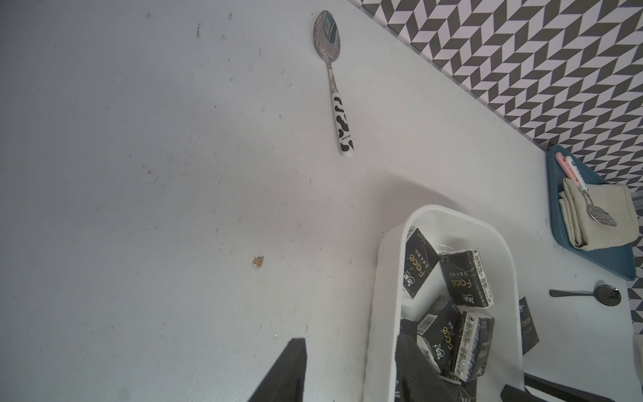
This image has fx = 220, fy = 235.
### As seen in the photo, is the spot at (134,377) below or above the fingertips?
below

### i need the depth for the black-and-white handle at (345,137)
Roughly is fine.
approximately 283 millimeters

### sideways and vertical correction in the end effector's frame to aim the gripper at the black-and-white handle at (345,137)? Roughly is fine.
16 millimeters right; 34 millimeters up

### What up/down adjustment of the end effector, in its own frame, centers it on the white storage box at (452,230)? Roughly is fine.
64 millimeters down

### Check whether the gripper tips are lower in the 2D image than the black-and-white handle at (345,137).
yep

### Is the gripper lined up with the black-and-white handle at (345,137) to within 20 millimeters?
nope

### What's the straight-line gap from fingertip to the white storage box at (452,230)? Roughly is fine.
approximately 244 millimeters

